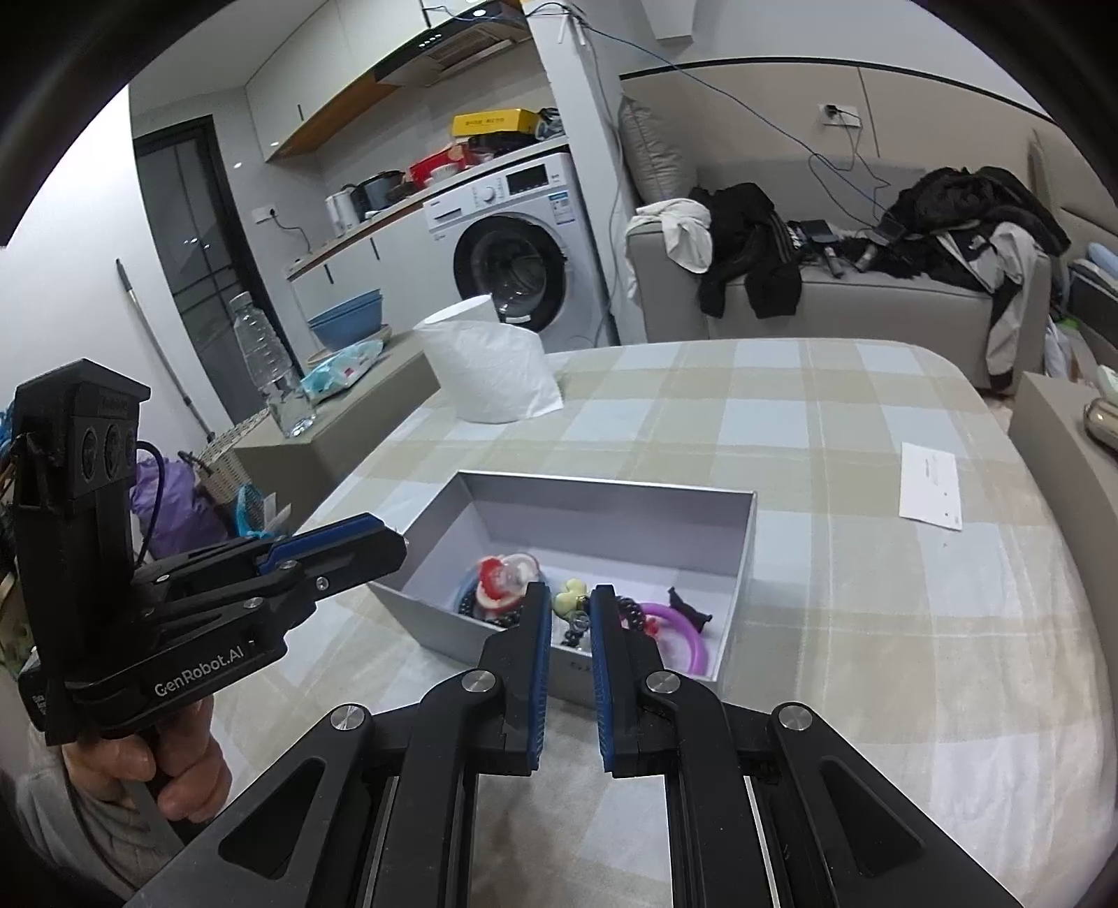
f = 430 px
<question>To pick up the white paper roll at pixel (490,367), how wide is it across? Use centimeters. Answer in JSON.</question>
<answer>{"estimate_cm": 12.4}</answer>
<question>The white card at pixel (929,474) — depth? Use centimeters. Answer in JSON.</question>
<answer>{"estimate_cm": 23.3}</answer>
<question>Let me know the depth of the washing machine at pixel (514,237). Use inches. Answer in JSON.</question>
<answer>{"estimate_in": 50.1}</answer>
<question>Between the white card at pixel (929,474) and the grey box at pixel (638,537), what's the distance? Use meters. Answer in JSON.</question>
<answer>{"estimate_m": 0.226}</answer>
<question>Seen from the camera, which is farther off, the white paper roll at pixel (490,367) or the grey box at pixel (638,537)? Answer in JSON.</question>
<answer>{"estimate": "white paper roll"}</answer>
